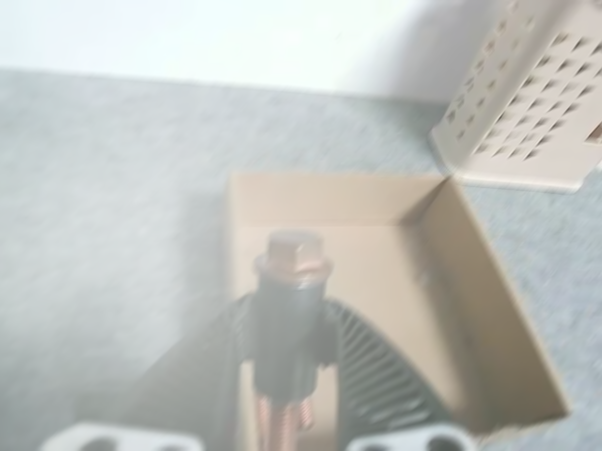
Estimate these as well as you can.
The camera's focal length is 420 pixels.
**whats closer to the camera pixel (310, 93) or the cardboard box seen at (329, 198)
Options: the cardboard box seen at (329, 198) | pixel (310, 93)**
the cardboard box seen at (329, 198)

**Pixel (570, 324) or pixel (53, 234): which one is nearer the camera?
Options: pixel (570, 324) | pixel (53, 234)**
pixel (53, 234)

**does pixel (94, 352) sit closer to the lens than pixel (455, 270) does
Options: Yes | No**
Yes

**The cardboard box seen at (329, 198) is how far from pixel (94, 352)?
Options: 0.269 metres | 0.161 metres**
0.161 metres

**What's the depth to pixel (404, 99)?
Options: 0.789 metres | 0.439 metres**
0.439 metres

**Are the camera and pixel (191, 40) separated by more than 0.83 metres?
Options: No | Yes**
No

